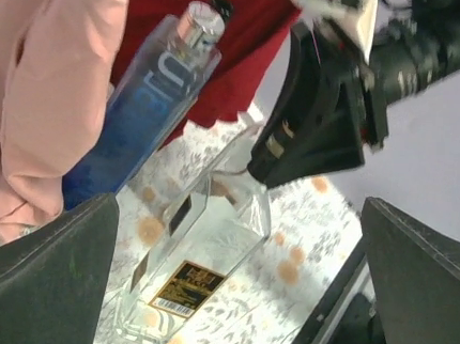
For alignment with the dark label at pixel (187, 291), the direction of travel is left.
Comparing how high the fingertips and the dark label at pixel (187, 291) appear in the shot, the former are higher.
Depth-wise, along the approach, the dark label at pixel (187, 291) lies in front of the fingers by 9 centimeters.
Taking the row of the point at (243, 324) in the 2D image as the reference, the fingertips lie above it.
